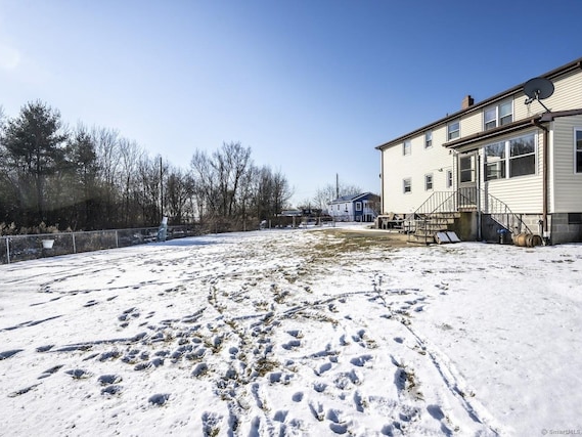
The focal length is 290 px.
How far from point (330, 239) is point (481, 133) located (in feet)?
25.0

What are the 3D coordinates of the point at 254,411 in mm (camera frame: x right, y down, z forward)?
(-265, 1384, 2043)

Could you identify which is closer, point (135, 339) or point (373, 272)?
point (135, 339)

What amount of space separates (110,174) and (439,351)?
96.2ft

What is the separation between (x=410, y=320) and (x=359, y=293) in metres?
1.23

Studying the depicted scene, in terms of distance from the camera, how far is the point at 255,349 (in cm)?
297

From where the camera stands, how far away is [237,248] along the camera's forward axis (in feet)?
39.7

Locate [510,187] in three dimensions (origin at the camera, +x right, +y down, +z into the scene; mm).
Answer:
(8139, -1130, 10606)

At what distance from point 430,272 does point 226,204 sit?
3218 cm

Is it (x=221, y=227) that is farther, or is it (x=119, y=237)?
(x=221, y=227)

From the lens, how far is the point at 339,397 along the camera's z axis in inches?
86.7

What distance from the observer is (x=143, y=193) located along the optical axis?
27.9 m

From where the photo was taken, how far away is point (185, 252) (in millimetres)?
11278

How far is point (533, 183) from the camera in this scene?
32.3ft

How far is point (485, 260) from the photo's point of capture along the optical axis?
7097 millimetres

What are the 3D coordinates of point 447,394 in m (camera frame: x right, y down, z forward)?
(1.19, 1.34, 2.17)

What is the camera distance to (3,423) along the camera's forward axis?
196cm

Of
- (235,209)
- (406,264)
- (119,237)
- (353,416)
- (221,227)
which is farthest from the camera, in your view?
(235,209)

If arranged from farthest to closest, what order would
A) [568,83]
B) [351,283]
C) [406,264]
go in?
[568,83]
[406,264]
[351,283]

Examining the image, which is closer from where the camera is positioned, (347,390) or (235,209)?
(347,390)

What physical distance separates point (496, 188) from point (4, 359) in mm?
13909

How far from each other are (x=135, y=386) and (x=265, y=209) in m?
38.9

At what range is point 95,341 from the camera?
3.22 metres
